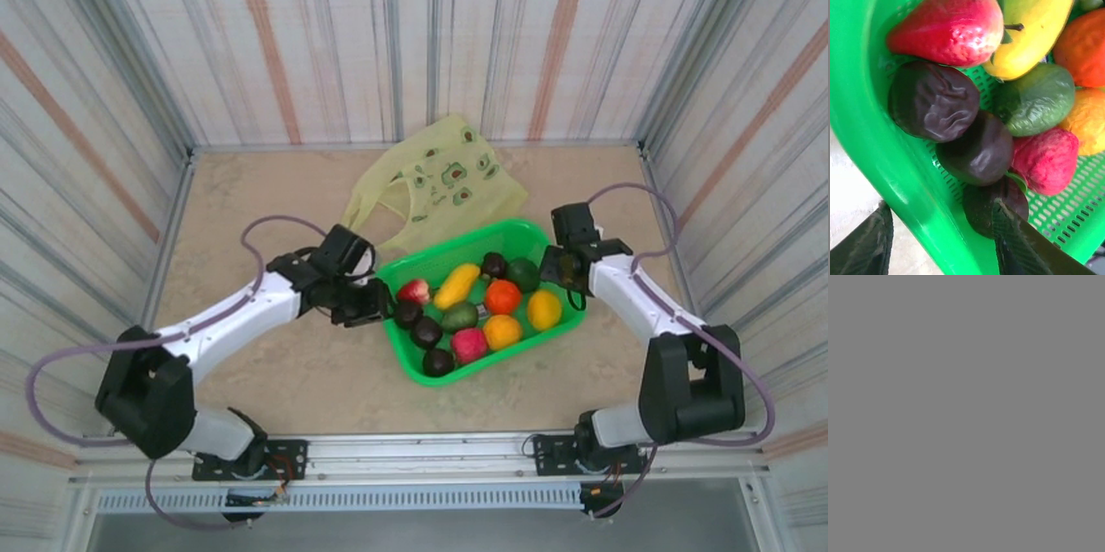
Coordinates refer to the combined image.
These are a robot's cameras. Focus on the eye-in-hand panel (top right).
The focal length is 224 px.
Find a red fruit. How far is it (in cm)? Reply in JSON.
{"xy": [944, 29], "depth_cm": 12.2}
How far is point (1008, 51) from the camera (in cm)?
16.2
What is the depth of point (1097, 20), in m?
0.20
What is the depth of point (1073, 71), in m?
0.22
